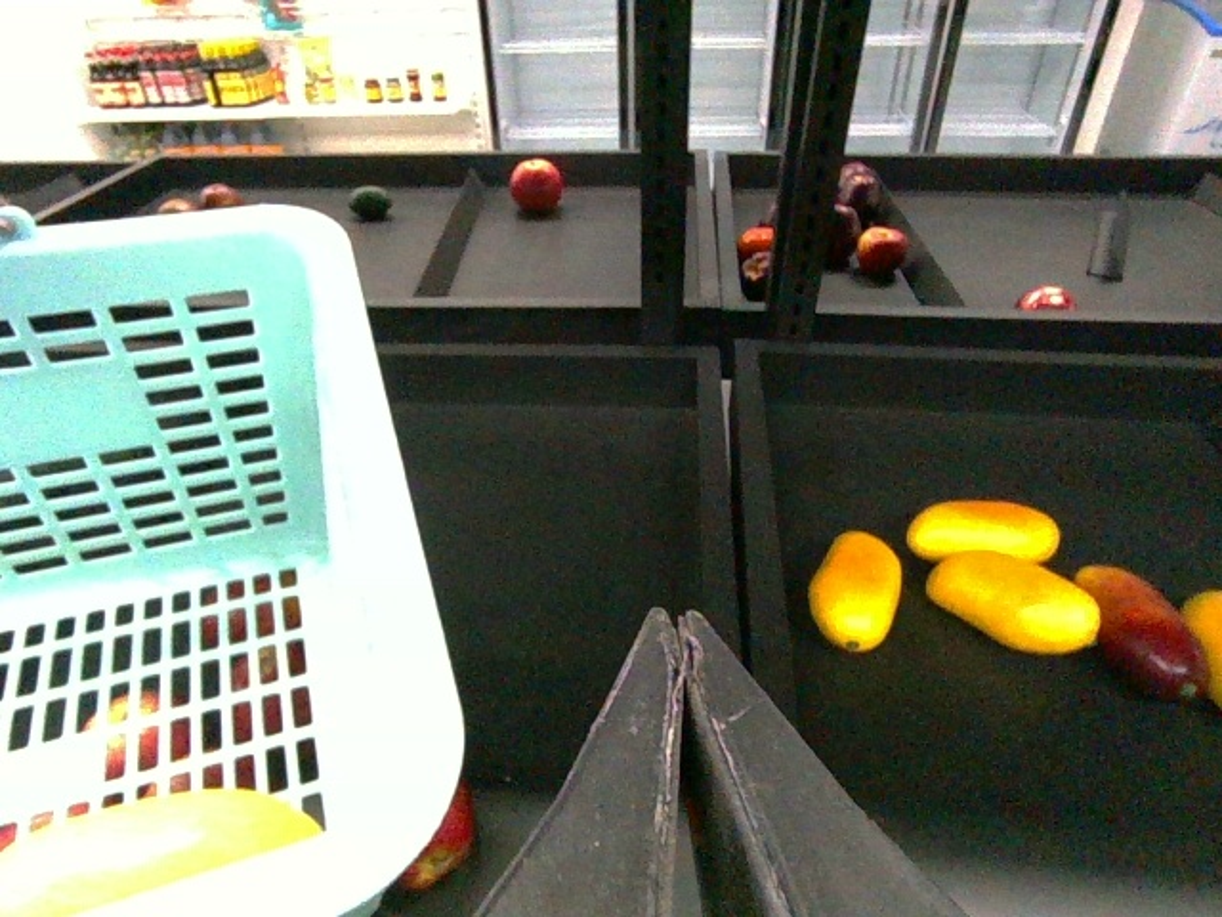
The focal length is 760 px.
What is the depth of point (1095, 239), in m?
1.169
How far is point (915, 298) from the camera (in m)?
1.057
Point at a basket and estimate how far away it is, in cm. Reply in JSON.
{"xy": [214, 554], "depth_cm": 40.4}
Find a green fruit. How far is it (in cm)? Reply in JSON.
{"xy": [371, 201], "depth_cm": 137.4}
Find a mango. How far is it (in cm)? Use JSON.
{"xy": [1007, 597], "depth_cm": 57.3}
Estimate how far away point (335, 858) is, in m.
0.157
